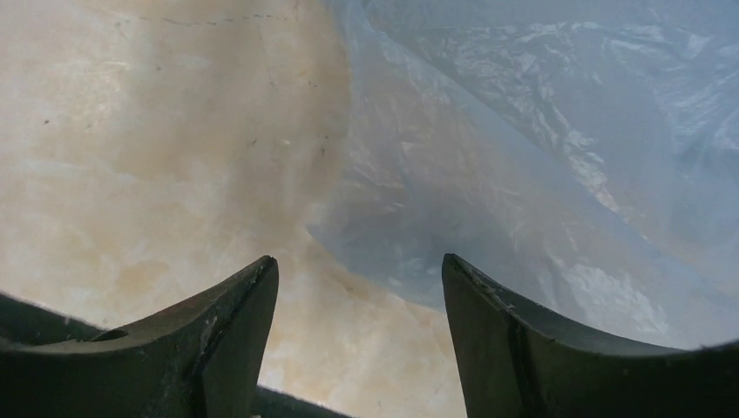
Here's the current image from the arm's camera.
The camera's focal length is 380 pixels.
What depth does the camera see point x=115, y=107 at? Measure in metres.
0.157
Depth comparison between point x=585, y=315 and point x=274, y=176: which is farther?
point x=585, y=315
Point x=614, y=97: more than 0.11m from the lens or not?
Yes.
Is point x=284, y=396 out past 0.3m from the camera?
No.
